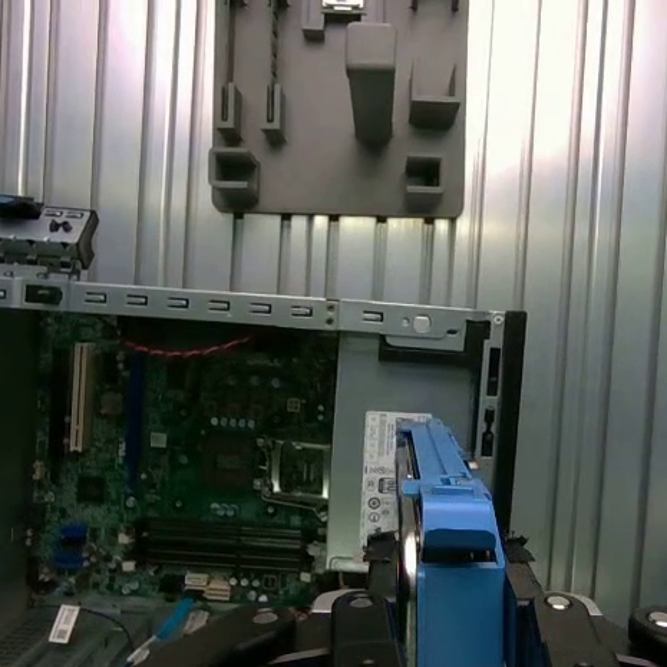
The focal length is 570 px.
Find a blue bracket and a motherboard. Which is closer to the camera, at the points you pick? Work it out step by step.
Blue bracket: pixel (462, 558), depth ≈ 13.6 cm
Motherboard: pixel (184, 433), depth ≈ 45.7 cm
Comparison: 13.6 < 45.7
Closer to the camera: blue bracket
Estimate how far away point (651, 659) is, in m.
0.102
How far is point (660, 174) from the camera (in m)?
0.478
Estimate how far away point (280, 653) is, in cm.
10.1
